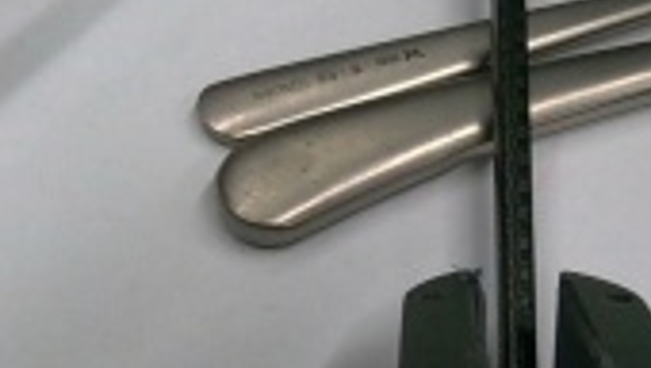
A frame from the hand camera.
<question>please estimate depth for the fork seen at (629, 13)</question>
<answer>That's 15.5 cm.</answer>
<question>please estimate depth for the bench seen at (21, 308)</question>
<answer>That's 11.8 cm.</answer>
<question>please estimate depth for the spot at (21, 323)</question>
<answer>That's 11.7 cm.</answer>
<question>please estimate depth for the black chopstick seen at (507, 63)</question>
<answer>That's 14.1 cm.</answer>
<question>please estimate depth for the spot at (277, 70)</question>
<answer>That's 14.3 cm.</answer>
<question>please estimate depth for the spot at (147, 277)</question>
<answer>That's 12.1 cm.</answer>
